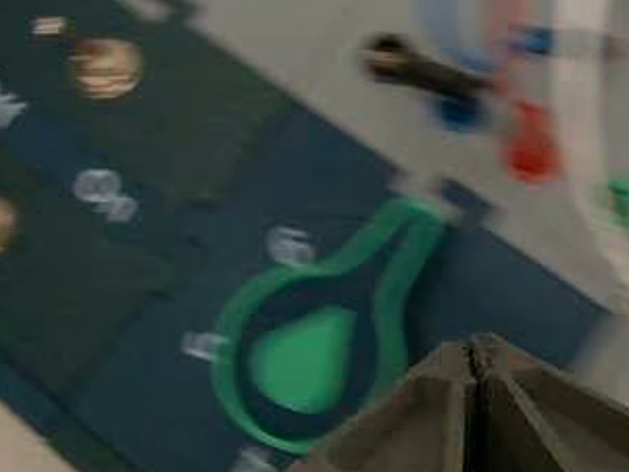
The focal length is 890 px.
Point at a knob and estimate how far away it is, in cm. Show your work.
Position in the image: (319, 350)
Endpoints: (251, 355), (351, 361)
Apparent span = √((351 − 251)² + (361 − 355)²) = 100 px
True span ≈ 2.3 cm
Depth = focal length × true span / apparent span = 890 × 2.3 / 100 = 20.5 cm
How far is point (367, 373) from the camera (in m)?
0.200
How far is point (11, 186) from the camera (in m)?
0.238
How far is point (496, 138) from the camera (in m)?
0.222
